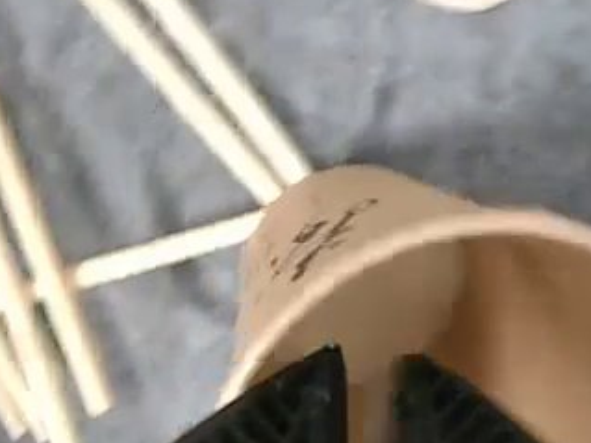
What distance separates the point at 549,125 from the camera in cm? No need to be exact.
From where the picture was taken, the point at 549,125 is about 20 centimetres away.
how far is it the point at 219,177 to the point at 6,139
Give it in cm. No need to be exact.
The Euclidean distance from the point at 219,177 to the point at 6,139 measures 5 centimetres.
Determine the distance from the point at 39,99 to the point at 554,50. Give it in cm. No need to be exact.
The point at 39,99 and the point at 554,50 sit about 13 centimetres from each other.
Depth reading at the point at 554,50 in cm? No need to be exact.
Measured from the camera, the point at 554,50 is 19 centimetres away.
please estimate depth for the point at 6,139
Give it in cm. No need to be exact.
The range from the camera to the point at 6,139 is 22 centimetres.
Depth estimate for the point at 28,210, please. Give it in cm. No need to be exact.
Relative to the camera, the point at 28,210 sits at a depth of 22 centimetres.
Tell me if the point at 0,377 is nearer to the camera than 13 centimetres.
No
